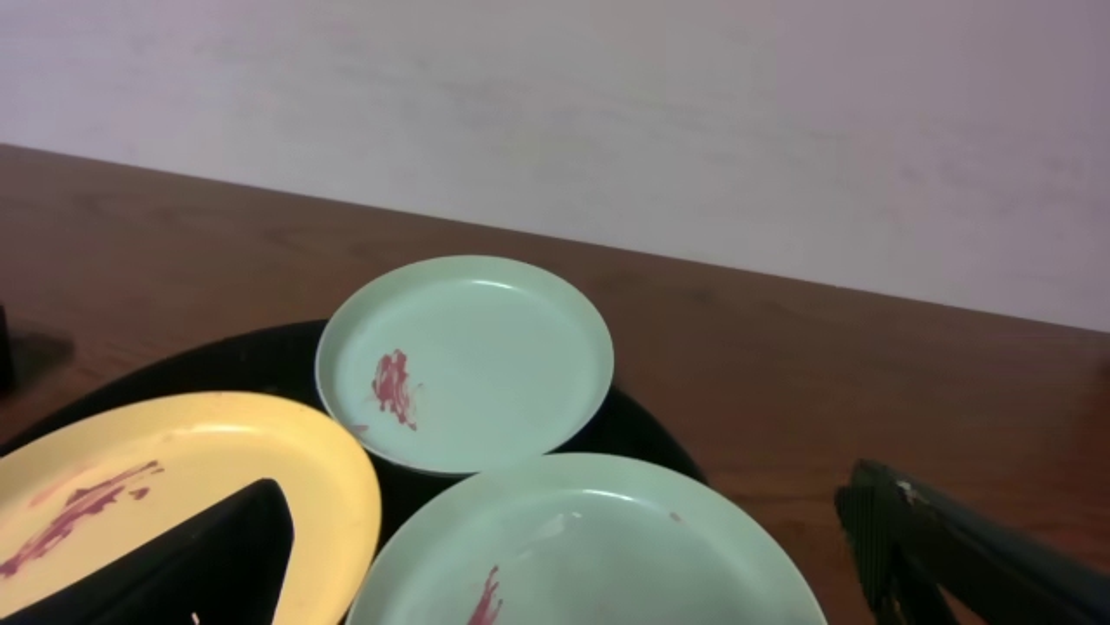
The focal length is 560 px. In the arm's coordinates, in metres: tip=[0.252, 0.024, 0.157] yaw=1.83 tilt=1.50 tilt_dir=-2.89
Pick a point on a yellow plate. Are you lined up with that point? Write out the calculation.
Yellow plate: pixel (182, 448)
Where the gripper would land if it went straight down: below the picture
Offset right in the picture: about -0.176 m
Offset up in the picture: about 0.154 m
Picture right, in the arm's axes = (cos(yaw), sin(yaw)) = (cos(1.83), sin(1.83)) = (-0.256, 0.967)
Picture up, in the arm's axes = (-sin(yaw), cos(yaw)) = (-0.967, -0.256)
Move = offset right * picture right + offset up * picture up = -0.176 * (-0.256, 0.967) + 0.154 * (-0.967, -0.256) = (-0.104, -0.210) m
Goal = tip + move = (0.252, 0.024) + (-0.104, -0.210) = (0.148, -0.186) m
Distance to move = sqrt((-0.104)^2 + (-0.210)^2) = 0.234 m
Lined up (within 0.02 m)? 0.234 >= 0.02, so no
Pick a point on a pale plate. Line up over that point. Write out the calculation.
Pale plate: pixel (463, 355)
Where the gripper would land if it went straight down: below the picture
Offset right in the picture: about -0.041 m
Offset up in the picture: about 0.250 m
Picture right, in the arm's axes = (cos(yaw), sin(yaw)) = (cos(1.83), sin(1.83)) = (-0.256, 0.967)
Picture up, in the arm's axes = (-sin(yaw), cos(yaw)) = (-0.967, -0.256)
Move = offset right * picture right + offset up * picture up = -0.041 * (-0.256, 0.967) + 0.250 * (-0.967, -0.256) = (-0.231, -0.104) m
Goal = tip + move = (0.252, 0.024) + (-0.231, -0.104) = (0.021, -0.080) m
Distance to move = sqrt((-0.231)^2 + (-0.104)^2) = 0.253 m
Lined up to begin with (within 0.02 m)? 0.253 >= 0.02, so no
